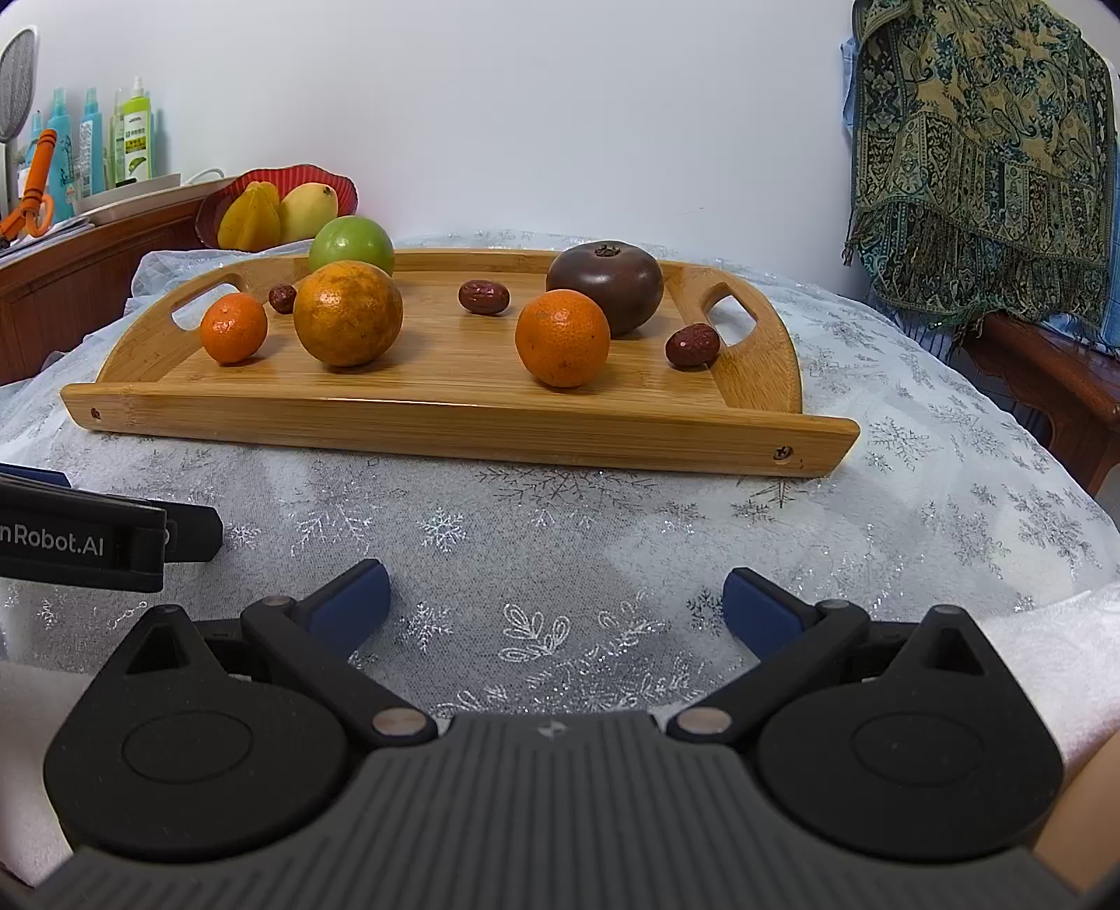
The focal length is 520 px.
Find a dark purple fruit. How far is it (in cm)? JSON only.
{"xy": [620, 276], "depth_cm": 26.6}
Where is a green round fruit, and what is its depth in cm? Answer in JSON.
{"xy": [355, 238], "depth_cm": 29.6}
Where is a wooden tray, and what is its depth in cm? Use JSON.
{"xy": [491, 402], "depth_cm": 18.2}
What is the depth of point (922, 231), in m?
0.505
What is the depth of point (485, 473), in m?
0.193
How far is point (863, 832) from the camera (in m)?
0.034
